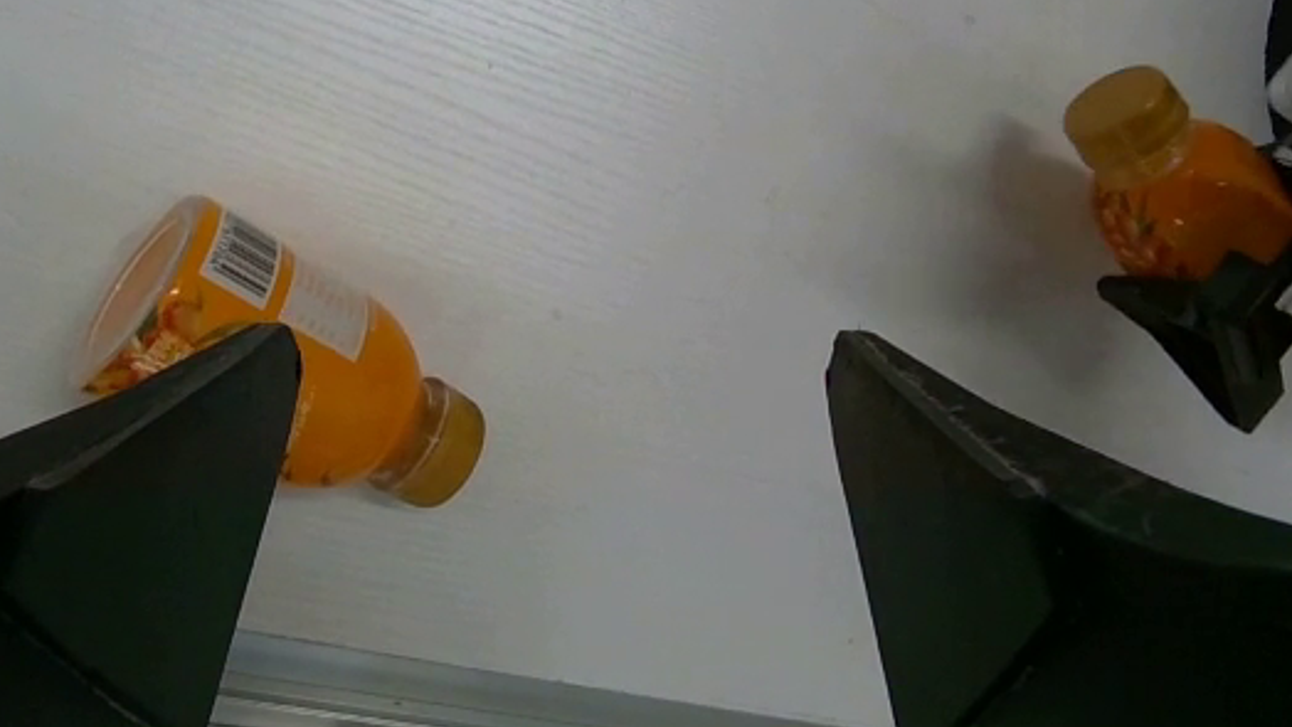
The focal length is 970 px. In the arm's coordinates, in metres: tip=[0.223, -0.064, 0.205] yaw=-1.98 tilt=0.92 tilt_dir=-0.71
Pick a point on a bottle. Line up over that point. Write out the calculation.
Bottle: pixel (208, 274)
Where the gripper would land: (373, 279)
Gap right in the image ≈ -0.052 m
Gap up in the image ≈ 0.006 m
Image right, in the arm's axes = (cos(yaw), sin(yaw)) = (cos(-1.98), sin(-1.98)) = (-0.398, -0.917)
Image up, in the arm's axes = (-sin(yaw), cos(yaw)) = (0.917, -0.398)
Move = gap right · image right + gap up · image up = -0.052 · (-0.398, -0.917) + 0.006 · (0.917, -0.398) = (0.026, 0.045) m
Target = tip + move = (0.223, -0.064) + (0.026, 0.045) = (0.249, -0.019) m
Length of the move = √(0.026² + 0.045²) = 0.052 m
Lined up already (within 0.02 m)? 0.052 ≥ 0.02, so no
